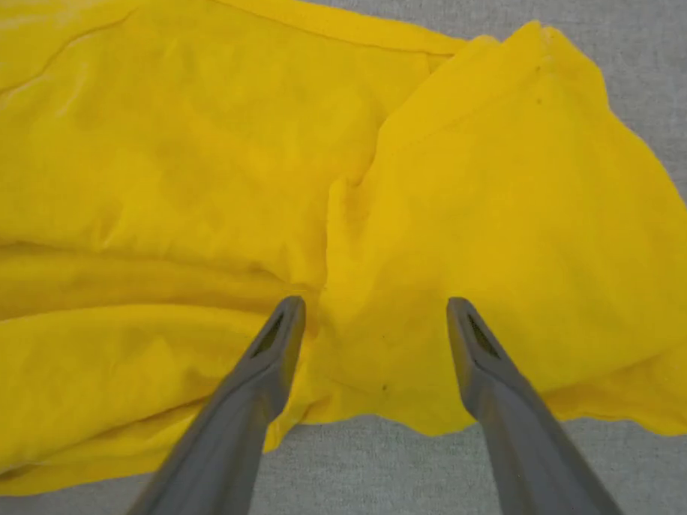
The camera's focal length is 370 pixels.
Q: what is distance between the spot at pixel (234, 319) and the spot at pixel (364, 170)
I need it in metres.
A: 0.068
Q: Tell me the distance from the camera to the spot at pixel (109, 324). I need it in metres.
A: 0.131
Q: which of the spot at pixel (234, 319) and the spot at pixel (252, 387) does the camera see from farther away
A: spot at pixel (234, 319)
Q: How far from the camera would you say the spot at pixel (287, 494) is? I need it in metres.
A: 0.148
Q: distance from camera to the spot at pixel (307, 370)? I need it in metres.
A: 0.119
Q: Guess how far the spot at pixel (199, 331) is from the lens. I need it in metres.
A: 0.130
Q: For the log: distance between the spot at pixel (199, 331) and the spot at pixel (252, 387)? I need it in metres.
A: 0.059
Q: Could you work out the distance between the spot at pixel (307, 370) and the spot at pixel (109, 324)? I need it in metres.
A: 0.070
